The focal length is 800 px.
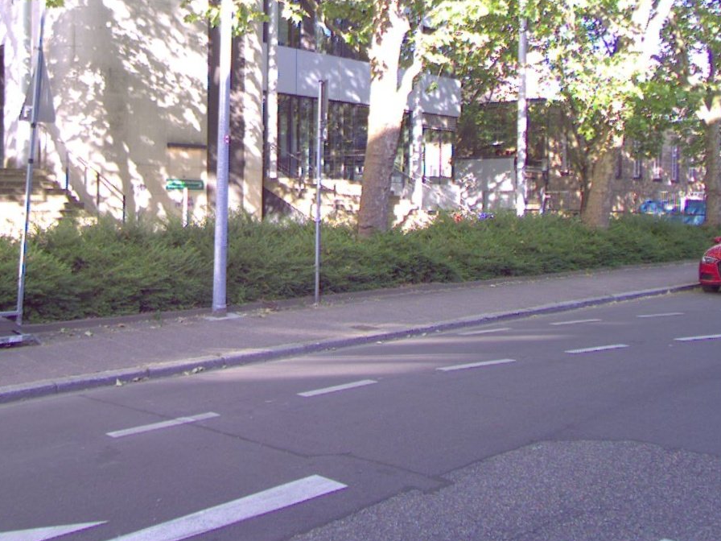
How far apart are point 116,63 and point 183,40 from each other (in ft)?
7.04

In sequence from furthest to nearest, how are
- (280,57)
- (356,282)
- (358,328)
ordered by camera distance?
(280,57) > (356,282) > (358,328)

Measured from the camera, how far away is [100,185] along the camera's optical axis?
1820 centimetres

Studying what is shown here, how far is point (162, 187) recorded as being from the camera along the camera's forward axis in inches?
767

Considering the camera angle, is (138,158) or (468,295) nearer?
(468,295)

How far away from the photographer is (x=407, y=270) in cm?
1406

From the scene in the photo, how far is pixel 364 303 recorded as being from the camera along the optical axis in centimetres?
1204

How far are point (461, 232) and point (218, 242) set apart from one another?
7.84 meters

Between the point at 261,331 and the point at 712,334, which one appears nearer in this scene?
the point at 261,331

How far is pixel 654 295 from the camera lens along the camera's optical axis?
52.4 feet

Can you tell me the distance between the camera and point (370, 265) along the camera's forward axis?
13321 mm

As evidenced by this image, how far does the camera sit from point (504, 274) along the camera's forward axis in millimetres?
16510

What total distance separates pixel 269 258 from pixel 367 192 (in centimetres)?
309

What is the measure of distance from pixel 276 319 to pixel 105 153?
386 inches

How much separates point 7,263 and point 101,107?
1039 centimetres

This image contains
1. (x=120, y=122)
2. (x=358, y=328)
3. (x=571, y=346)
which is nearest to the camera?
(x=571, y=346)

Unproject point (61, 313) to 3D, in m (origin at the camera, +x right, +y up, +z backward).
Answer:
(-3.46, -0.51, -8.93)

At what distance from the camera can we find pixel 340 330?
9907 mm

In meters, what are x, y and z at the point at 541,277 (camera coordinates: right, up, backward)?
(3.55, -0.09, -17.24)

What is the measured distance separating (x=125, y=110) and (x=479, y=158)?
3263 centimetres

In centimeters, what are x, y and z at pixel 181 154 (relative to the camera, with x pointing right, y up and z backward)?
(-455, 281, -1988)

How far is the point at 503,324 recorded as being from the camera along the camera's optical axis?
11378 mm

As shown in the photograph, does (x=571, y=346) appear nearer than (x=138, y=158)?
Yes
